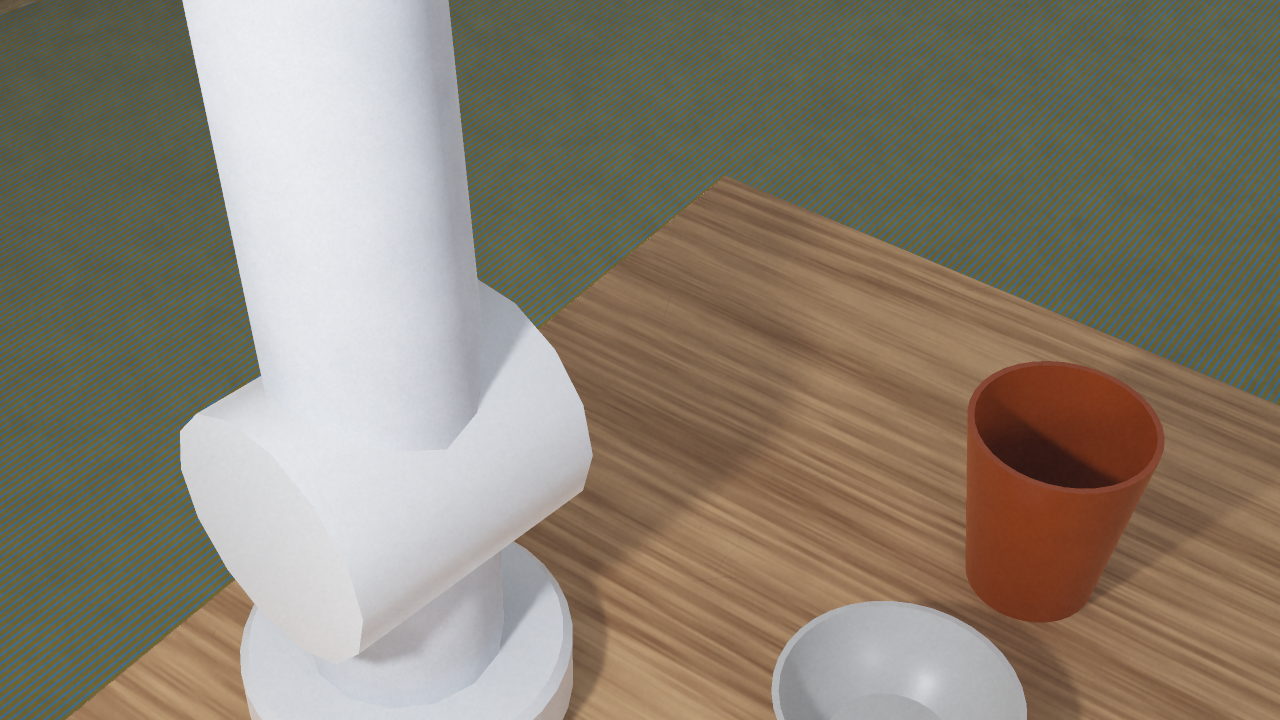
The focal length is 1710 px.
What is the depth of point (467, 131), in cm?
271.0
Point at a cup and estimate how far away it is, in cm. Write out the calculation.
Position in the image: (1062, 443)
Edge pixels: (980, 598), (1095, 369)
Size in pixels = √((1095 - 980)² + (598 - 369)²) = 256 px
Real size ≈ 11.7 cm
Distance from the camera = focal length · real size / size in pixels = 1710 · 11.7 / 256 = 78.2 cm
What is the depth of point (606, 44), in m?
2.920
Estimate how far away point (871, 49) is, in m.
2.922
